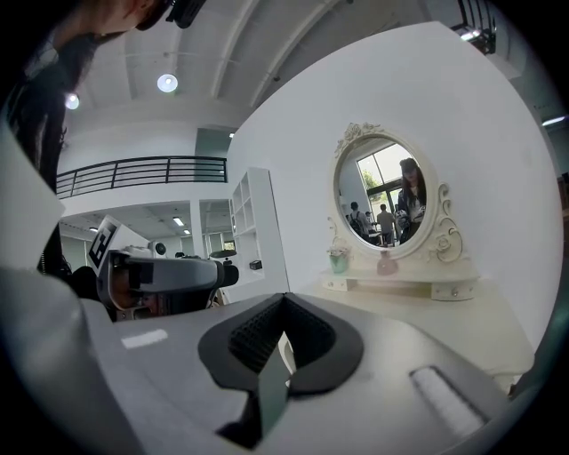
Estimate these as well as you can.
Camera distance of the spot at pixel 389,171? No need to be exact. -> Roughly 512 mm.
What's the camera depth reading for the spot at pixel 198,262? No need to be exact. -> Depth: 95 mm.
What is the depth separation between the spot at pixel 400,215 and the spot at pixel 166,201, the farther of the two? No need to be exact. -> It's 1969 mm deeper.
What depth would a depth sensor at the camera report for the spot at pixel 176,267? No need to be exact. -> Depth: 88 mm.
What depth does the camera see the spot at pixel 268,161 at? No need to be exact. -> The depth is 1424 mm.
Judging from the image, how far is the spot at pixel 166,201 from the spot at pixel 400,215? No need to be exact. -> Around 3837 mm.
